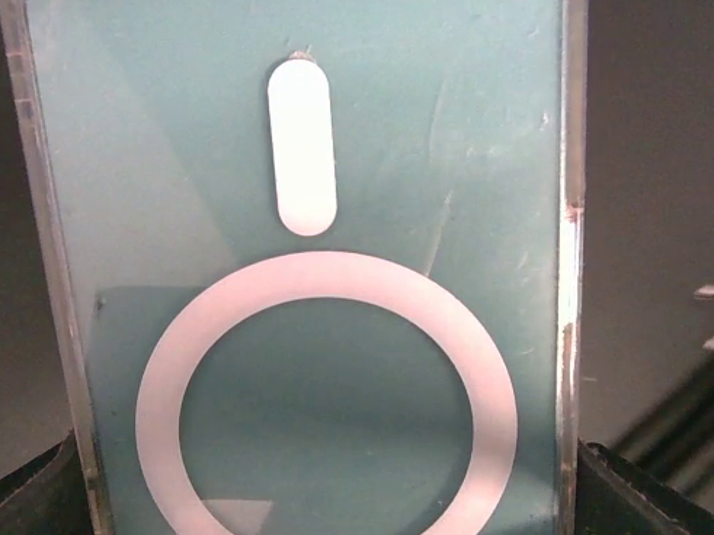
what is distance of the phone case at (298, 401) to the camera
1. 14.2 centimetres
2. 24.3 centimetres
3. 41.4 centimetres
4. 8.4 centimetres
4.
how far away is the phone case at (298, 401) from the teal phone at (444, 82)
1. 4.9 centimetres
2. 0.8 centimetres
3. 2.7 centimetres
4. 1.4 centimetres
1.
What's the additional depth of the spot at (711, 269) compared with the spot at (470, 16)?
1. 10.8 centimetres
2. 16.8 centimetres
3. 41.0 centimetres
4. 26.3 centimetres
4.
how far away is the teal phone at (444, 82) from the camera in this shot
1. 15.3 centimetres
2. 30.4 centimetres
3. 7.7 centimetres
3.
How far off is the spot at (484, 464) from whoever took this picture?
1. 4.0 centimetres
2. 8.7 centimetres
2.
